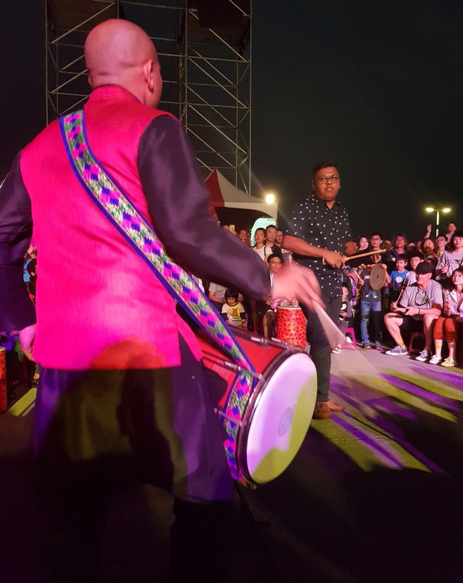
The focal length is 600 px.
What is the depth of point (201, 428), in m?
1.84
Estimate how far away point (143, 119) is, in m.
1.77
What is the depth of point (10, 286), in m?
2.00
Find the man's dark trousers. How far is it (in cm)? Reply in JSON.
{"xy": [322, 344], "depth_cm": 368.5}
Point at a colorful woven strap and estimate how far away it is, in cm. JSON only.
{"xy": [152, 255], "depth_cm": 178.5}
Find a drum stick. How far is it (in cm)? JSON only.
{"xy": [359, 256], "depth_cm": 386.3}
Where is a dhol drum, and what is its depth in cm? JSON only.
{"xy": [263, 406], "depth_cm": 194.0}
